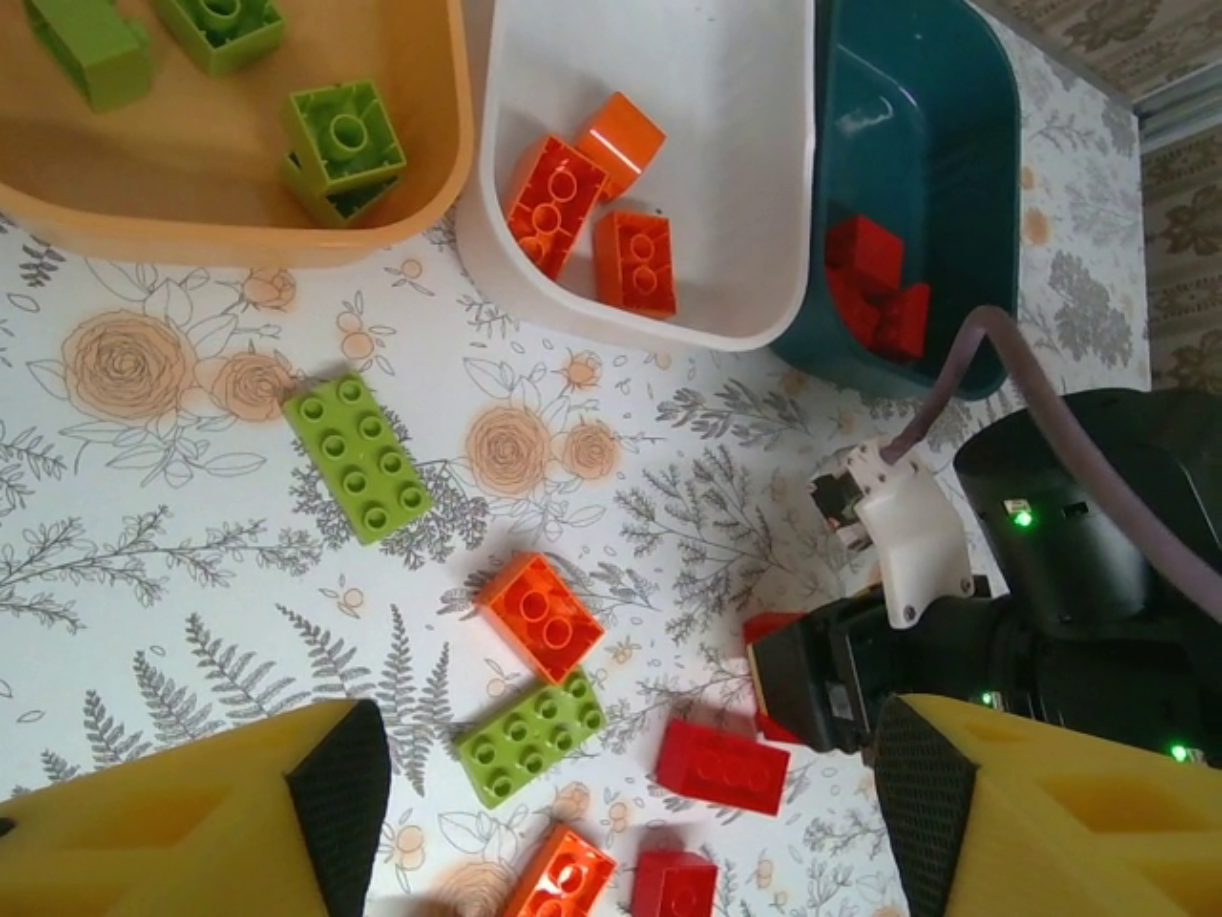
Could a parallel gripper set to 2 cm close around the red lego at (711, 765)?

no

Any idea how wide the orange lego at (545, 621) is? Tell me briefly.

I'd say 3.2 cm.

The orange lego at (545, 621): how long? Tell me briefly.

Best guess, 5.1 cm.

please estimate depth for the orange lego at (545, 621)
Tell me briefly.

Somewhere near 31.4 cm.

